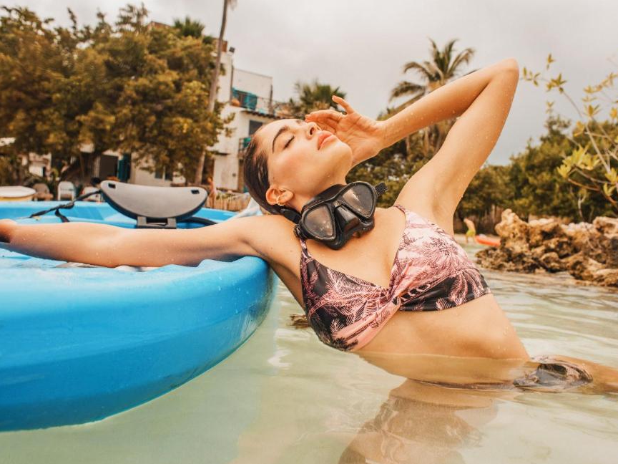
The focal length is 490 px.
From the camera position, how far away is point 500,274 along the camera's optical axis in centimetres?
717

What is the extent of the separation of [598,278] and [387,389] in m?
5.67

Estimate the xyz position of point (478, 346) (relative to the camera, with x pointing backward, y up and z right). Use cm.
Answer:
(-165, -39, 58)

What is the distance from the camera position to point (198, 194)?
3359mm

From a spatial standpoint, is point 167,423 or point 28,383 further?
point 167,423

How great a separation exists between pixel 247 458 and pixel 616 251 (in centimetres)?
675

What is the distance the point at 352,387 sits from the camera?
6.20ft

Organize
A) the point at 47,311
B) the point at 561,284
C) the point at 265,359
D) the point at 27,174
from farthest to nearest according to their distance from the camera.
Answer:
the point at 27,174, the point at 561,284, the point at 265,359, the point at 47,311

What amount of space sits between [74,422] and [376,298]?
91cm

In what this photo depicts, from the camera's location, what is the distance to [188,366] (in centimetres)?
141

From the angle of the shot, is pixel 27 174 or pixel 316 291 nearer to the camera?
pixel 316 291

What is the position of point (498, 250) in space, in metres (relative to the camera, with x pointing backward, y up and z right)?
(-8.23, -0.31, 3.20)

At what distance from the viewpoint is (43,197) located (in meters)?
10.6

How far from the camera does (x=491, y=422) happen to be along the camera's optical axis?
60.6 inches

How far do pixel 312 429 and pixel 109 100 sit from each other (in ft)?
57.2

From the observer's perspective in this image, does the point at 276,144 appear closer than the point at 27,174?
Yes

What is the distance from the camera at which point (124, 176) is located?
88.5 ft

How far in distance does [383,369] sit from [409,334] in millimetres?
257

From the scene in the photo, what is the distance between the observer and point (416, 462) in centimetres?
127

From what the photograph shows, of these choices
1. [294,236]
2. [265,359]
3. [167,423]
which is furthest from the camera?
[265,359]

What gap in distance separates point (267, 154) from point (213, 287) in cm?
58

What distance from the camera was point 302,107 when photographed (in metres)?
29.0

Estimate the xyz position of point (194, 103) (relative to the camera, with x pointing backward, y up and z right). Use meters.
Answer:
(-17.51, 4.62, -4.13)
